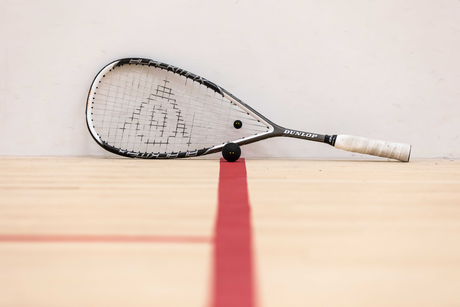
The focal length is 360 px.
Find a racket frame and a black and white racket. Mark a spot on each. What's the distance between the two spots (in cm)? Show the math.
Racket frame: pixel (207, 83), depth ≈ 74.6 cm
Black and white racket: pixel (187, 115), depth ≈ 81.1 cm
Difference in the image plane ≈ 7.7 cm
Depth difference = 81.1 − 74.6 = 6.5 cm
Straight-line distance = √(difference in the image plane² + depth difference²) = √(7.7² + 6.5²) = 10.1 cm
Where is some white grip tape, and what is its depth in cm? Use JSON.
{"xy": [373, 147], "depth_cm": 70.0}
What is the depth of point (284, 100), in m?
0.819
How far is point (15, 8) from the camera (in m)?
0.820
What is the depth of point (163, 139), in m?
0.823
